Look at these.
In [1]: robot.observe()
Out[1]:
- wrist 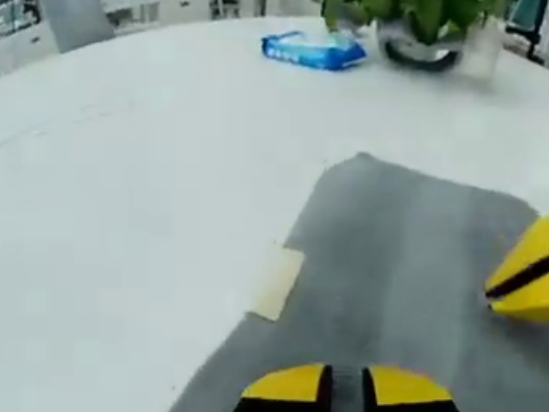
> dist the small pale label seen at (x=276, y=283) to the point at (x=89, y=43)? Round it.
1.64 m
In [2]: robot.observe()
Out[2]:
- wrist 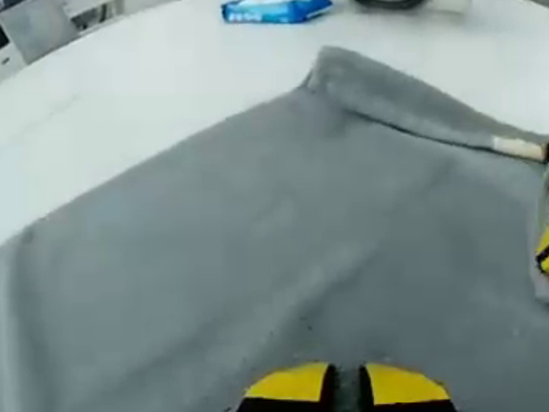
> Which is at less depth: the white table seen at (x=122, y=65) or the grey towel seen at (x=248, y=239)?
The grey towel
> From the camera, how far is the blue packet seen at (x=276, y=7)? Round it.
0.45 m
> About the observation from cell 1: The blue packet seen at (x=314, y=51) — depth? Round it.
0.51 m
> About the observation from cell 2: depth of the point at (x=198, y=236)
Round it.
0.17 m
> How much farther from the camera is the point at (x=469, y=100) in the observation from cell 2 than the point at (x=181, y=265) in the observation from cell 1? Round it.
0.06 m
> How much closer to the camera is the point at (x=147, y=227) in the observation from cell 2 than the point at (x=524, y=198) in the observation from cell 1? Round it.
0.07 m
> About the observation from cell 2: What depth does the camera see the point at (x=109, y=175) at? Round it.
0.23 m
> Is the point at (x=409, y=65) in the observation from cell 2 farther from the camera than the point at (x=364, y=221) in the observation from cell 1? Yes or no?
Yes
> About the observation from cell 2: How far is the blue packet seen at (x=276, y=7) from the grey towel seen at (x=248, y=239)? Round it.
0.43 m
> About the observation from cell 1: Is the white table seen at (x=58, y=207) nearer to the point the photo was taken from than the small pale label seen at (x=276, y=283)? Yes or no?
No
